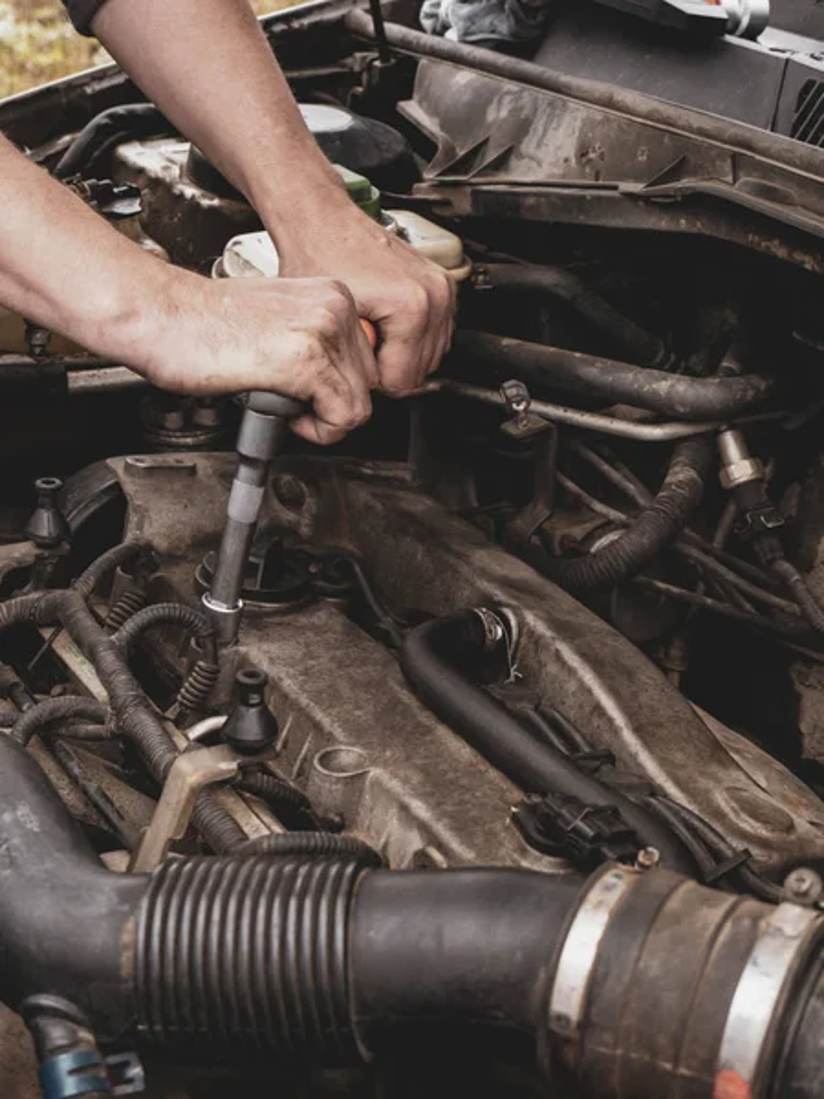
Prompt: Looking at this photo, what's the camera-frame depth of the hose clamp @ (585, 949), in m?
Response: ~1.09 m

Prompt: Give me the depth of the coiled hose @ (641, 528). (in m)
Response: ~1.46 m

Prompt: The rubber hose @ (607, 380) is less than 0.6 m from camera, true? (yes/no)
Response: No

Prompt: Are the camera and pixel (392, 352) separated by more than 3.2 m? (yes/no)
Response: No

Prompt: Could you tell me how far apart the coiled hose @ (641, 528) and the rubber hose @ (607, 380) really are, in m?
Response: ~0.09 m

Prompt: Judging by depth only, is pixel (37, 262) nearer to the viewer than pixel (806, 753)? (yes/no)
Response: Yes

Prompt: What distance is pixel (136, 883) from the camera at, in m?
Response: ~1.15 m

